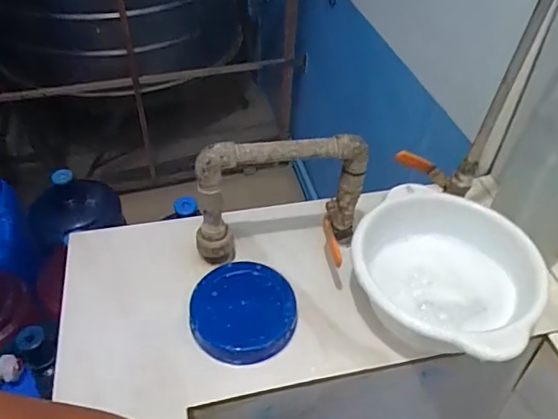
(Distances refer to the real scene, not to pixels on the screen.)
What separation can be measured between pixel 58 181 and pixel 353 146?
1.077 metres

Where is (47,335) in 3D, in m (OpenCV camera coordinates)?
(-0.476, 0.260, 1.017)

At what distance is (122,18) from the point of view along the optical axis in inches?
62.26

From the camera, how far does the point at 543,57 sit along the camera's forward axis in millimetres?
657

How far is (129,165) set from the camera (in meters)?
2.124

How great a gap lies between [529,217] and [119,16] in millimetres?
1442

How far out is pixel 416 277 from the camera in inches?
23.48

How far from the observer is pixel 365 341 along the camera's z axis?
56.1 cm

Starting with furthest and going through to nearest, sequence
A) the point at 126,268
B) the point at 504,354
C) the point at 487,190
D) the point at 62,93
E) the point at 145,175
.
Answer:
the point at 145,175, the point at 62,93, the point at 487,190, the point at 126,268, the point at 504,354

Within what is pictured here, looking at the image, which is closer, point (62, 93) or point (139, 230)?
point (139, 230)

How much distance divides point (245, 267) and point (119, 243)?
183mm

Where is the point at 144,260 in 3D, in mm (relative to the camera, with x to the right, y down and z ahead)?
(-174, 65, 637)

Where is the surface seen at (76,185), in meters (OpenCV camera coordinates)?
(-0.578, -0.069, 1.408)

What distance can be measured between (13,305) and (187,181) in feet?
3.215

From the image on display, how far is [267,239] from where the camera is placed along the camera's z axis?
67.1 centimetres

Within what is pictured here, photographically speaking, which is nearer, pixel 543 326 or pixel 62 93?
pixel 543 326

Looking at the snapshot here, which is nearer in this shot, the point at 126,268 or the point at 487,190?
the point at 126,268

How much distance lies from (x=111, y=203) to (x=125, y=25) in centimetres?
60.9

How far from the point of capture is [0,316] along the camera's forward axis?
1.137 meters

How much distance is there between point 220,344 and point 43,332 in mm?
657

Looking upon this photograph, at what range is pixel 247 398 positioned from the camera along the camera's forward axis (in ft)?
1.680

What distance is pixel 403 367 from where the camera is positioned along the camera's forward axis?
21.47 inches

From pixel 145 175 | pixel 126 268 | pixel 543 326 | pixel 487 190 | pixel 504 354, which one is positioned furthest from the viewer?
pixel 145 175
